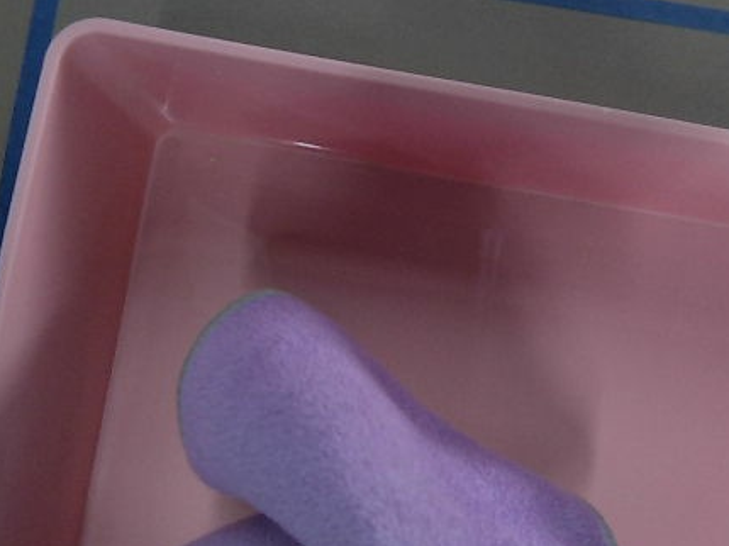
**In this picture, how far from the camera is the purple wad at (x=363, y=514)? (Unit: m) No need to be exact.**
0.19 meters

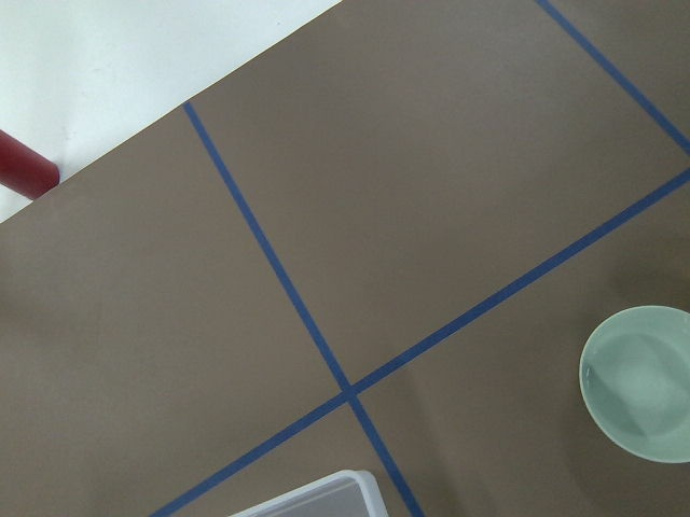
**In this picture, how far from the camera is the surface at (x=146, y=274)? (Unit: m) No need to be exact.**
0.55 meters

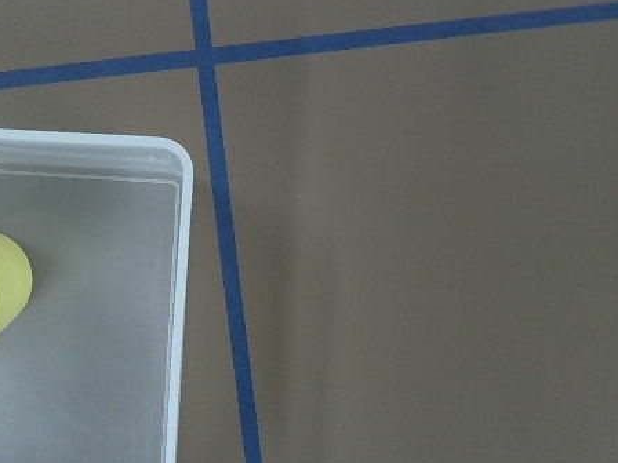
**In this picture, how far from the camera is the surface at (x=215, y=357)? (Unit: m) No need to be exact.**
0.38 meters

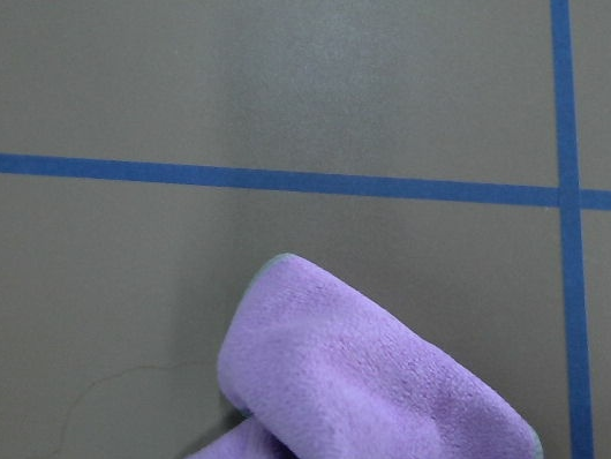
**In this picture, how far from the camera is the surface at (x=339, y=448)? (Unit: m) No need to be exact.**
0.18 meters

